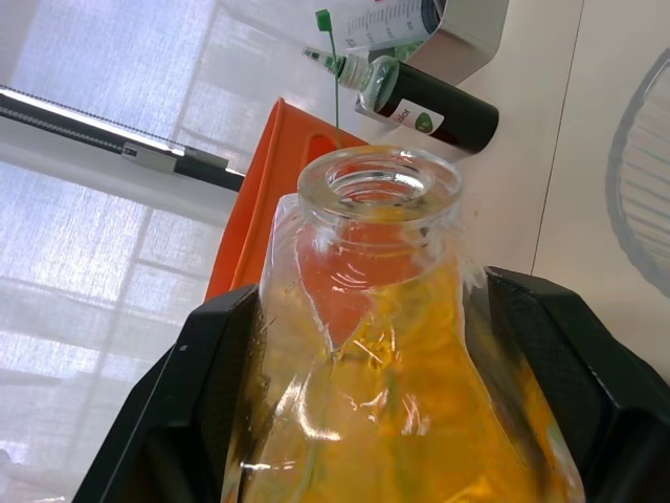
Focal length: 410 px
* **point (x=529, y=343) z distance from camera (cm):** 8
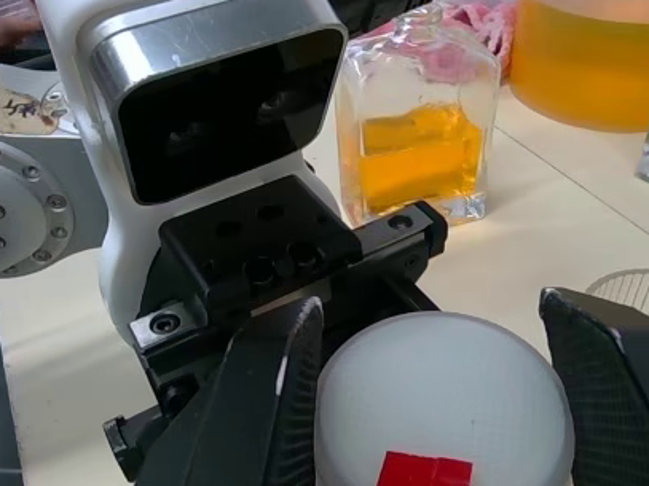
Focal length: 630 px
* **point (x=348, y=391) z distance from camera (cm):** 9
